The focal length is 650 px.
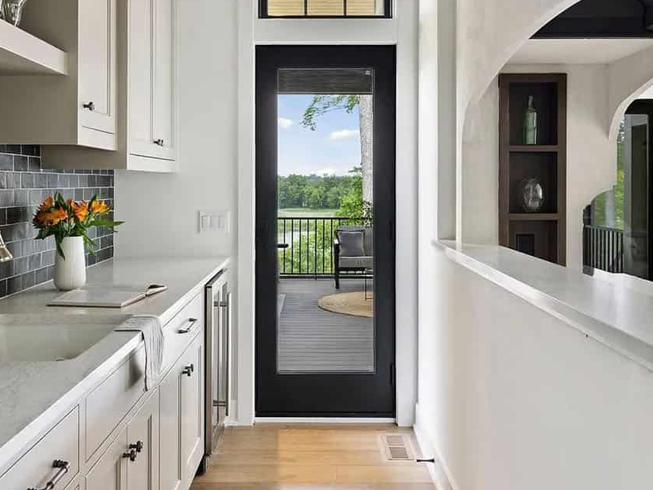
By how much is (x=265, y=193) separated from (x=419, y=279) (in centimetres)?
95

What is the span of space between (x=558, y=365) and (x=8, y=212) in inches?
73.1

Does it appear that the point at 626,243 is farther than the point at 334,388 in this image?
No

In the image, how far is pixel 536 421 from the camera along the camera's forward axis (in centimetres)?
162

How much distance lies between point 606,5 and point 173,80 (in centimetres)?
221

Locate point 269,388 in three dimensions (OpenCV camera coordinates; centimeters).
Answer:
(-31, 78, 366)

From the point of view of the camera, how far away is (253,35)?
3447 millimetres

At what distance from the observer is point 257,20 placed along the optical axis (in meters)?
3.45

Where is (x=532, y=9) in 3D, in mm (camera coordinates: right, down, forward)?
(531, -607, 1654)

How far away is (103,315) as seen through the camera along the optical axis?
1974 mm

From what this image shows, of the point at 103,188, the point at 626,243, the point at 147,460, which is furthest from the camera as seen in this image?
the point at 103,188

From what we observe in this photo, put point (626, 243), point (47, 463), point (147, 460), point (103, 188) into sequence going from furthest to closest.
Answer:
point (103, 188)
point (626, 243)
point (147, 460)
point (47, 463)

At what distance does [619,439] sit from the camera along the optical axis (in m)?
1.18

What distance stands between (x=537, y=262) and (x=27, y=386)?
4.66 ft

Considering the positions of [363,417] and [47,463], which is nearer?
[47,463]

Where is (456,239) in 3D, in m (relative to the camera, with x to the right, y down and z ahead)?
(0.55, -0.03, 2.77)

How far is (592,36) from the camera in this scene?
186cm

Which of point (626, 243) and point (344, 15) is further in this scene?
point (344, 15)

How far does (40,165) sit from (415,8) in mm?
2080

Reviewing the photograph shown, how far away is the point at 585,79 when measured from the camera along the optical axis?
101 inches

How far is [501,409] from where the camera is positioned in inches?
76.3

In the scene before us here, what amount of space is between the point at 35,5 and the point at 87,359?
3.93 feet

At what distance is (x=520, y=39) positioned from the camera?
1782mm
